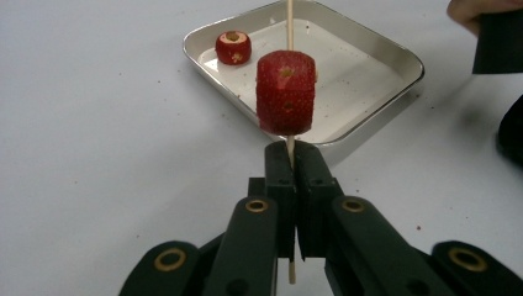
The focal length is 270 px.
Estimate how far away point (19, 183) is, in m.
0.15
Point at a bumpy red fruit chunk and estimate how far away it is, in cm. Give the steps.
Pixel: (285, 72)
Edge pixels: (286, 51), (286, 135)
Size in the image = 135 - 51 = 84 px
Real size ≈ 2.5 cm
Depth = focal length * real size / size in the image = 270 * 2.5 / 84 = 8.0 cm
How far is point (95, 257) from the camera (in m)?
0.12
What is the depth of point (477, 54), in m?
0.15
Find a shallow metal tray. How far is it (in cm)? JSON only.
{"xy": [369, 70], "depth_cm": 22.6}
